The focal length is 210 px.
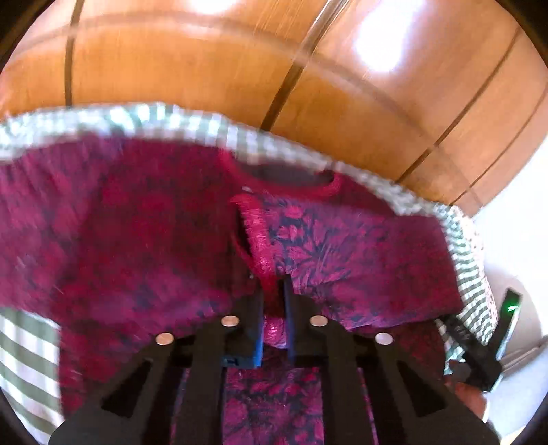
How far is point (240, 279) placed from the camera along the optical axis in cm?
13.4

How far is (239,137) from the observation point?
0.268 m

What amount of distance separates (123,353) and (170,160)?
15.3 centimetres

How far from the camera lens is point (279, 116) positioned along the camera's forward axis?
30.6cm

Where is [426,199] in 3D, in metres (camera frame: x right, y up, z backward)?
(0.529, 0.099, -0.591)

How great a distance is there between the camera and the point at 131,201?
13.0cm

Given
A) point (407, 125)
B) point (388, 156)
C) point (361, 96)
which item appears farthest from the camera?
point (388, 156)

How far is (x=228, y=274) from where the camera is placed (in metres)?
0.134

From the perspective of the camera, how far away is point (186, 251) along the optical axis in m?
0.132

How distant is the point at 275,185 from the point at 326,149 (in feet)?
0.764

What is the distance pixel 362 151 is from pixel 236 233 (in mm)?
358

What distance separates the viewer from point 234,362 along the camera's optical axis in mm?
64

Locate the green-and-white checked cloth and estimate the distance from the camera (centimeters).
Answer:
(178, 120), 23.7 centimeters

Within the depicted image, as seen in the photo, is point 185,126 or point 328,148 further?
point 328,148

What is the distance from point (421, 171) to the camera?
469 millimetres

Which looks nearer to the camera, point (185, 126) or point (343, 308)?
point (343, 308)

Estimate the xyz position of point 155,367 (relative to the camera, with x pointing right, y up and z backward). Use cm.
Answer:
(-3.8, -4.5, -4.9)

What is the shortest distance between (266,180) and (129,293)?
153mm
